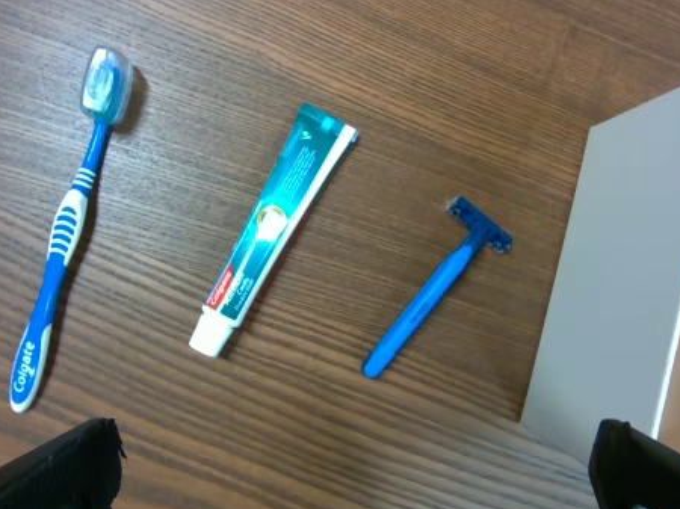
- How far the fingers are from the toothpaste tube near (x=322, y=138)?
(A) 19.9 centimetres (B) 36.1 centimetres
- A
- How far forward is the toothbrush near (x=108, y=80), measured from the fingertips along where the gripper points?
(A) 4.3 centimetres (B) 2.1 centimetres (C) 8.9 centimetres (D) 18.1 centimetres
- D
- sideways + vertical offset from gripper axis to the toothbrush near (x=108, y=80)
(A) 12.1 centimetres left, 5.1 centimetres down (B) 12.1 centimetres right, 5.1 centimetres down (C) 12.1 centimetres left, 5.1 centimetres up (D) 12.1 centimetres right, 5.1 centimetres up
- C
